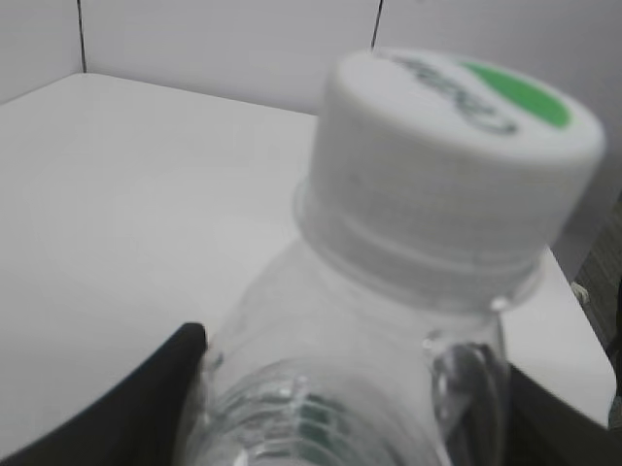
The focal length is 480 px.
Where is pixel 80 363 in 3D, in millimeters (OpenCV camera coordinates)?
(-130, 83, 272)

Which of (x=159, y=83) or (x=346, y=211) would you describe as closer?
(x=346, y=211)

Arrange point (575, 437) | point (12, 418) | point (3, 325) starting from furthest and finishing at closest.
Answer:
point (3, 325), point (12, 418), point (575, 437)

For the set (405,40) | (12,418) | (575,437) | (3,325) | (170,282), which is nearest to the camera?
(575,437)

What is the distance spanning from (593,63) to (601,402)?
0.475 m

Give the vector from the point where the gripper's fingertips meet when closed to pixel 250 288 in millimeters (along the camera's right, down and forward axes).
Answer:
(-46, 16, 219)

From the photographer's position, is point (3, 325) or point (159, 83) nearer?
point (3, 325)

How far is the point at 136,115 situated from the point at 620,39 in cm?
60.4

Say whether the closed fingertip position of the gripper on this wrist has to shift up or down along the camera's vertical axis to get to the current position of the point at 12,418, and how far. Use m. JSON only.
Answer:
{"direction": "down", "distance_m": 0.065}

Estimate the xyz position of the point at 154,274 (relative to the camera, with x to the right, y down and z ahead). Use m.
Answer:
(-0.113, 0.041, 0.345)

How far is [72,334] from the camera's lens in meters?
0.289

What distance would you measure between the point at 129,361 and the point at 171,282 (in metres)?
0.073

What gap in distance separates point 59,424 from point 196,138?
1.236ft

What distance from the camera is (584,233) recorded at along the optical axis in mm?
735

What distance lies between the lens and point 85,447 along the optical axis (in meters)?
0.070

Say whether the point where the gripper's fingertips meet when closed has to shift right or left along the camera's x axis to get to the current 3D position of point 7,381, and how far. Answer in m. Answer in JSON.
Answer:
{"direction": "left", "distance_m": 0.164}

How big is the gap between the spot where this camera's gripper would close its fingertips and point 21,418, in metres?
0.199

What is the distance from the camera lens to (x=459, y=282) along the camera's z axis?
0.364 meters

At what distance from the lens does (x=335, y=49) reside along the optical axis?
0.651 metres

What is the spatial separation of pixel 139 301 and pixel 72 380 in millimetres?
68

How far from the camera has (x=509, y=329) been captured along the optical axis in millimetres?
352

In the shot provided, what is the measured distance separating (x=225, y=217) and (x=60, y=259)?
13.3cm

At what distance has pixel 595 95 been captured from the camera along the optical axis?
2.063 ft

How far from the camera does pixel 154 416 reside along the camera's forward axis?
0.274 feet

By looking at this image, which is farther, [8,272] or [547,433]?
[8,272]

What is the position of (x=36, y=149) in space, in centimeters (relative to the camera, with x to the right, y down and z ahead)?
(-27.3, -6.7, 48.0)

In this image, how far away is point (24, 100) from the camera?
583 mm
